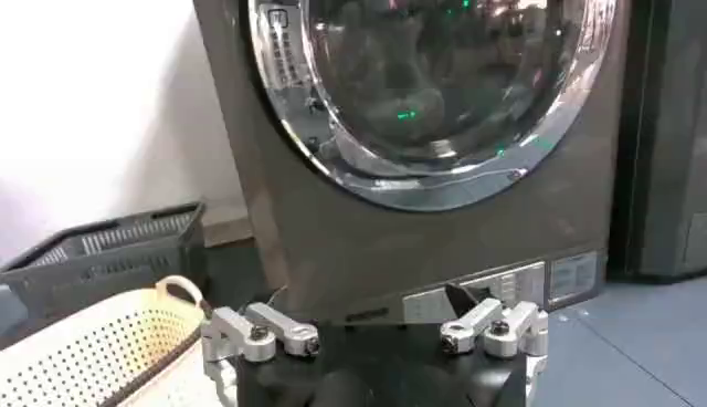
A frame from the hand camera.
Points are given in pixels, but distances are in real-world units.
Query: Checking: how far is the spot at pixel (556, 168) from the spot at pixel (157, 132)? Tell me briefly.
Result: roughly 117.9cm
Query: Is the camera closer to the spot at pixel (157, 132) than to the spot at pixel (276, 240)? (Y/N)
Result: N
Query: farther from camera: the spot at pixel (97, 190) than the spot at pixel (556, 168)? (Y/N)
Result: Y
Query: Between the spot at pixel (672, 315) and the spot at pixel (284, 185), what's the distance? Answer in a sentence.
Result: The distance is about 72.0cm.
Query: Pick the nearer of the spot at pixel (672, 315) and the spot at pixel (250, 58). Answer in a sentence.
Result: The spot at pixel (250, 58) is the nearer one.
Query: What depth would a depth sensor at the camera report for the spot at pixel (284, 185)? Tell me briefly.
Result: 54.9cm or so.
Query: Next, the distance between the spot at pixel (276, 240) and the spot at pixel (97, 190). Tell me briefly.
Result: About 96.6cm apart.
